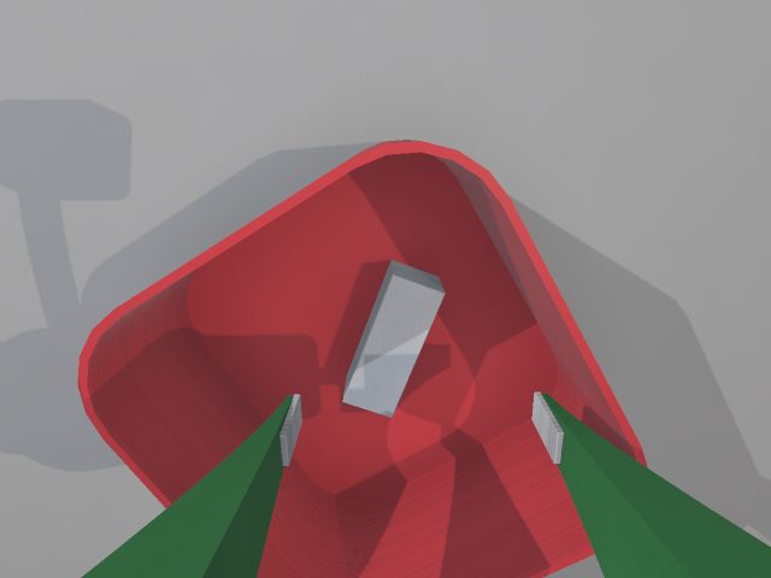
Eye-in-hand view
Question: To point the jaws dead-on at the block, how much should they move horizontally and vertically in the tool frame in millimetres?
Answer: Left by 9 millimetres, then up by 16 millimetres

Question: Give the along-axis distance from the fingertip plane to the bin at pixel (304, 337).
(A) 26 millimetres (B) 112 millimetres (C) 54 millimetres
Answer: (C)

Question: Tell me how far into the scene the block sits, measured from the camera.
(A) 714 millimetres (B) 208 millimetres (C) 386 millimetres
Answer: (B)

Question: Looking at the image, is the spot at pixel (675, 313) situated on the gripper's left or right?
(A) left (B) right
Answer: (B)

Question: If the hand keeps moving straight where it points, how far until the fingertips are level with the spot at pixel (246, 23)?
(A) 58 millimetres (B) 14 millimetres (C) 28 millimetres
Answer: (A)

